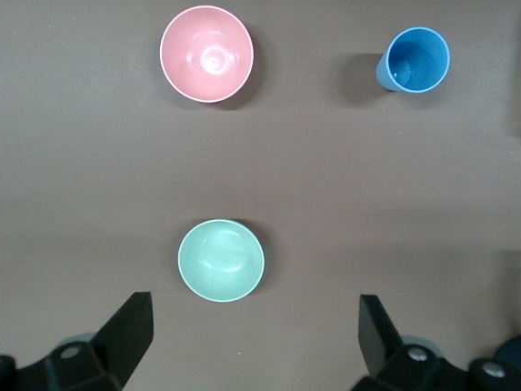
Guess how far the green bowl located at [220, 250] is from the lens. ~59.1 cm
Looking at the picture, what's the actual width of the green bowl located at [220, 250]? ~13.5 cm
